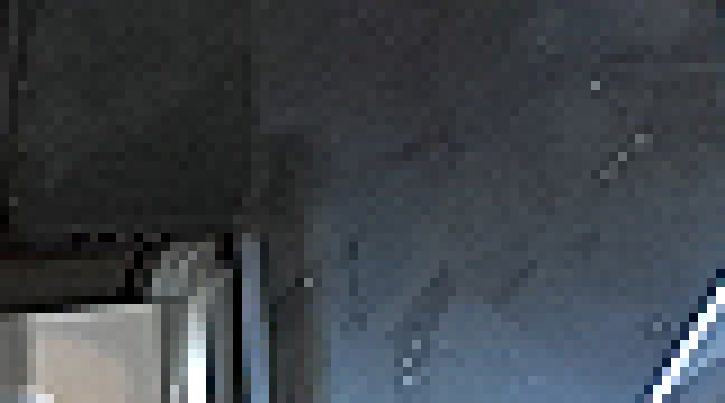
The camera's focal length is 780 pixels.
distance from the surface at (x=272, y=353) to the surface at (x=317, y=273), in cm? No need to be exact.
Approx. 5 centimetres

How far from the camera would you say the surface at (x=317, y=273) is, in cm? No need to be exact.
Approx. 40 centimetres

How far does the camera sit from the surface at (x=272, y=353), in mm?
Approx. 393 millimetres

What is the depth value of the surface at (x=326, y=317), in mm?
Approx. 397 millimetres

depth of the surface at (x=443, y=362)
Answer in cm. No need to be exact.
Approx. 39 centimetres

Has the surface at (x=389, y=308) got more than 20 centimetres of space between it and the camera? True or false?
True

